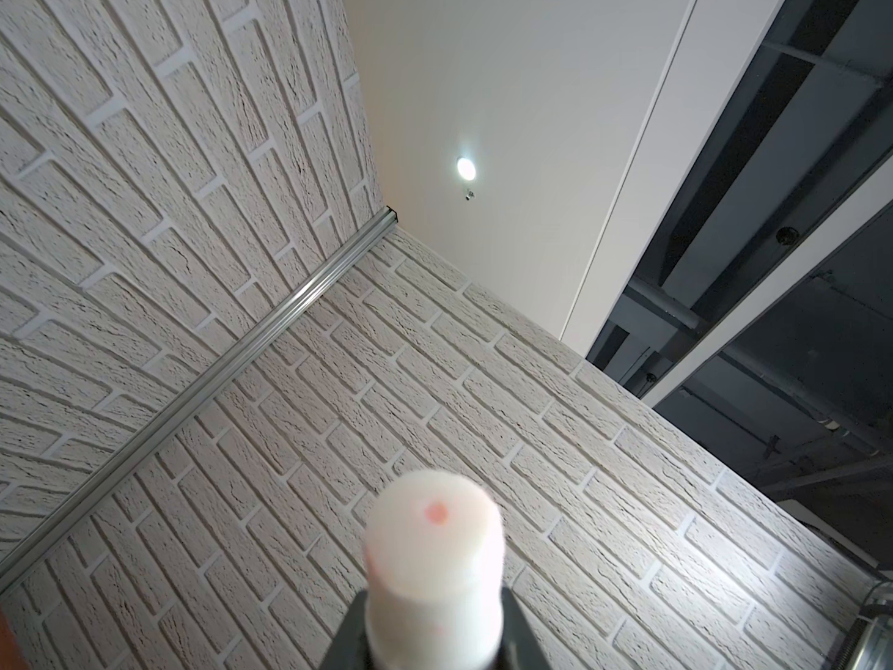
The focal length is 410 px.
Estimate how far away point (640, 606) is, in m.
0.583
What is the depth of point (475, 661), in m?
0.071
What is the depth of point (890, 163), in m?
1.021
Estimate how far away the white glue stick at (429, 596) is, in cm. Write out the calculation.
Actual span ≈ 2.2 cm
Opposite edges: (368, 596), (499, 596)
Span in the image = 499 - 368 = 131 px
Depth = focal length · actual span / span in the image = 410 · 2.2 / 131 = 6.9 cm
